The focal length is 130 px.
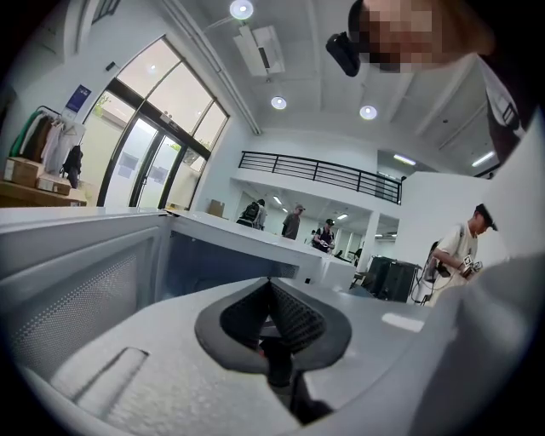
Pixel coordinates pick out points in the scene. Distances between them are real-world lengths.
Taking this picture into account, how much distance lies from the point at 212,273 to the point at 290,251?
12.05 inches

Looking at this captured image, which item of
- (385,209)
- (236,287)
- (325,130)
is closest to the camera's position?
(236,287)

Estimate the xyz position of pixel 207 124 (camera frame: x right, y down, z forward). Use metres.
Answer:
(-2.006, -2.910, 3.316)

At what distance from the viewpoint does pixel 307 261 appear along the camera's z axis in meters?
0.256

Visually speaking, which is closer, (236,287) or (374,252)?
(236,287)

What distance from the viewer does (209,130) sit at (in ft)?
11.345

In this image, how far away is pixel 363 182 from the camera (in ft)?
11.693

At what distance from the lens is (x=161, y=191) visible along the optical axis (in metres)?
2.713

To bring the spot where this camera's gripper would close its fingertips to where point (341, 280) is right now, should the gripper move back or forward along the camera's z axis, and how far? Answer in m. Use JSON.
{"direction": "forward", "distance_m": 0.136}

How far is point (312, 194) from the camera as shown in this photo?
3.880 meters

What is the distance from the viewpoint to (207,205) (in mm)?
3882

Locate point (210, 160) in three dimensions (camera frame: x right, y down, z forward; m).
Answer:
(-1.885, -1.765, 3.638)

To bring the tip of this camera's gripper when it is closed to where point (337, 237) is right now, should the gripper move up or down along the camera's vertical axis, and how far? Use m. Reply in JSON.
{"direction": "down", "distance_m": 0.846}

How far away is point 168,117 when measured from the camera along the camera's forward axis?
214.7 cm

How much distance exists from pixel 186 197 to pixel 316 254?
420.6cm

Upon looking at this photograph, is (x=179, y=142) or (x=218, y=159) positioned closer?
(x=179, y=142)

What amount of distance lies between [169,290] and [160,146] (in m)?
3.756

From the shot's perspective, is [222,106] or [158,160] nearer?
[158,160]

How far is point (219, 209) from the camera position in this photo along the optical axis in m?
4.140

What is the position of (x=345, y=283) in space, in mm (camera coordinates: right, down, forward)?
(168, 153, 249)

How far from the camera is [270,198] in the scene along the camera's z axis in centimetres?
548.5

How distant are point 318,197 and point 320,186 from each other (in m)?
0.340

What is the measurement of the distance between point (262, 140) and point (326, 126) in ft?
8.084

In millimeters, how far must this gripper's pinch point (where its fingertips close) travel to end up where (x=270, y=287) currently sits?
16

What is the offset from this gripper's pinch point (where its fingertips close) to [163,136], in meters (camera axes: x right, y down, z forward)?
(-2.646, -2.032, 2.209)

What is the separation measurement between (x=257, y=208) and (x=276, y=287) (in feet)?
6.430

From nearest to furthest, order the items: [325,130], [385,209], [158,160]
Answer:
[158,160]
[385,209]
[325,130]
